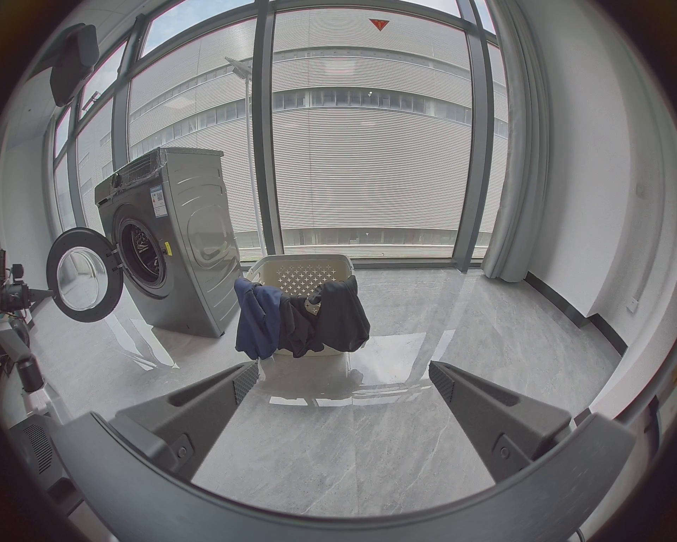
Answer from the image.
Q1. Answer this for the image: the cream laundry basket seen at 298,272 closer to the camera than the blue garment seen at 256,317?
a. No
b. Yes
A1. a

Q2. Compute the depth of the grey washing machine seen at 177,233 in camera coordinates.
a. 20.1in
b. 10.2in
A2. a

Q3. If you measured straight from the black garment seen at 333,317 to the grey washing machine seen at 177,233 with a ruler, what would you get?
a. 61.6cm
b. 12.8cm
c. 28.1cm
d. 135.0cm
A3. a

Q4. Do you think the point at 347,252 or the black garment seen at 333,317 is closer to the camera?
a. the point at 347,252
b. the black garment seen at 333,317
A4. b

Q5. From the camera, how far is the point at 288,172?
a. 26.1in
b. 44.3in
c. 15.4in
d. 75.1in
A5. b

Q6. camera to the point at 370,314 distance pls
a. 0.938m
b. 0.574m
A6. a

